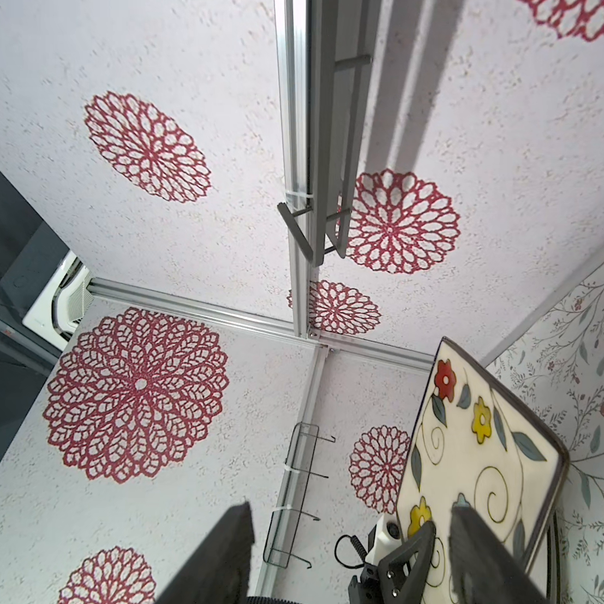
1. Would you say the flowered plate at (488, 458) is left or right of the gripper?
Easy: right.
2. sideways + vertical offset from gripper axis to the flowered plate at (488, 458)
Move the gripper 10.7 centimetres right and 12.8 centimetres down.
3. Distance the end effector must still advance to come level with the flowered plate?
Around 14.4 centimetres forward.
